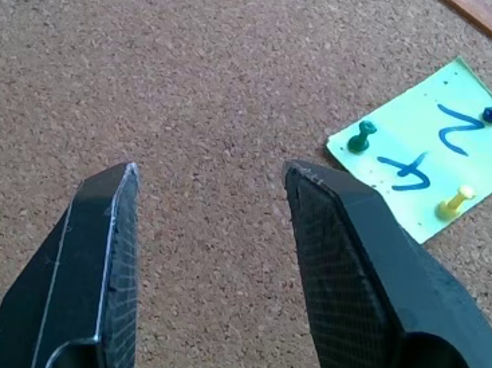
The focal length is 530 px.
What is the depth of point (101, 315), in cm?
6.1
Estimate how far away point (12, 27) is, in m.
0.238
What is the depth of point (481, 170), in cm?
20.7
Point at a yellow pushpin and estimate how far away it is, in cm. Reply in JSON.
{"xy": [449, 208], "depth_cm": 19.7}
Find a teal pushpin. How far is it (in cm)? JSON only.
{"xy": [357, 145], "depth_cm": 21.0}
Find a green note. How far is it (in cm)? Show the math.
Location: (432, 147)
Edge pixels: (400, 95), (479, 200)
Size in pixels = sqrt((479 - 400)^2 + (200 - 95)^2) = 131 px
Physical size: about 5.2 cm
Distance = focal length * physical size / size in pixels = 530 * 5.2 / 131 = 21.0 cm
